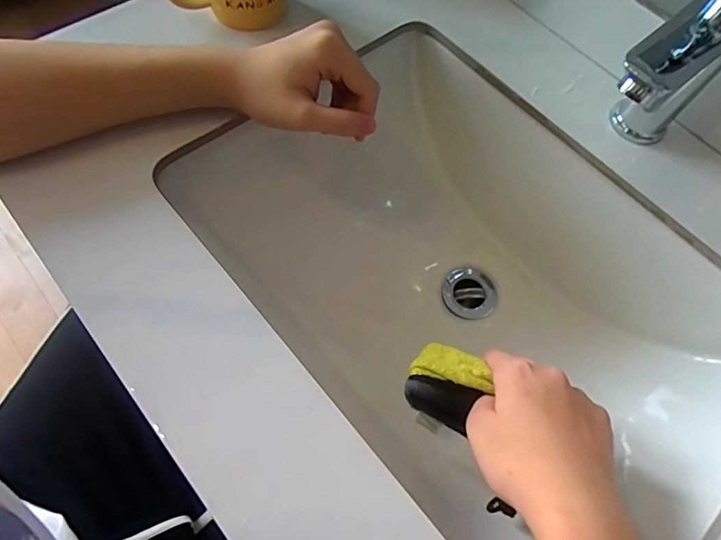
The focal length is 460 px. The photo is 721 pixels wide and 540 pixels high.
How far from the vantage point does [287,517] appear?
26.8 cm

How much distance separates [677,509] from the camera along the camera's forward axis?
31.7 cm

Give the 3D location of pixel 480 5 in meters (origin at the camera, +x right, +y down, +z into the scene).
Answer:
(0.117, -0.257, 0.448)

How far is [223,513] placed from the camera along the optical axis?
26.6 cm

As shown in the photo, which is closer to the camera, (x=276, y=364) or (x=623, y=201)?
(x=276, y=364)

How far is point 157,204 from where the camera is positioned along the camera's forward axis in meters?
0.35

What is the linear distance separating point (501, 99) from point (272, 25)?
224 millimetres

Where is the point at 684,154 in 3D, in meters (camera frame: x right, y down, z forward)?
(0.279, -0.099, 0.395)

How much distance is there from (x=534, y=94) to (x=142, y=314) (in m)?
0.37

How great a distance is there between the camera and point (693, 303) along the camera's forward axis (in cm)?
40.9

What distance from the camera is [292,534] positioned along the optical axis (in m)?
0.26

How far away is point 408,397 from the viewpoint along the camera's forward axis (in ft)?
1.12

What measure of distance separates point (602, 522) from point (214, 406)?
8.98 inches

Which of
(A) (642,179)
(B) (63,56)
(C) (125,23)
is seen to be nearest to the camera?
(B) (63,56)

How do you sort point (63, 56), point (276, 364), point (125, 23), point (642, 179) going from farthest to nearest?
point (125, 23) > point (642, 179) > point (63, 56) > point (276, 364)

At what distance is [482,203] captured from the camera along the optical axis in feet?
1.54

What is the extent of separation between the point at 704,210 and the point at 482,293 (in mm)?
203

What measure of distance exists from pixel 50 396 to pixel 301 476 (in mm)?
481

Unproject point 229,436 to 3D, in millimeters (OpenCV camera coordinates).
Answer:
(-81, 103, 287)

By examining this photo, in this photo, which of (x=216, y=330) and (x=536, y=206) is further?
(x=536, y=206)

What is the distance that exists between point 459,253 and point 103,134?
1.135ft

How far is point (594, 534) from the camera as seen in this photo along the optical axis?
0.23 meters

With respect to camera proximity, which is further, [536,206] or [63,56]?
[536,206]
